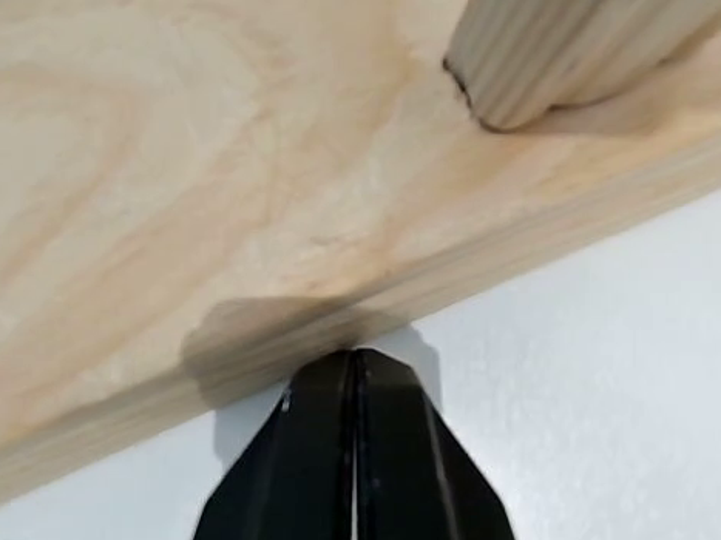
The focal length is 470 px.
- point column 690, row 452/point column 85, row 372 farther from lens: Point column 690, row 452.
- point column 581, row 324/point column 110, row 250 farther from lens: Point column 581, row 324.
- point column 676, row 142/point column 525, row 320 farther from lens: Point column 525, row 320.
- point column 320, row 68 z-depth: 103 millimetres.
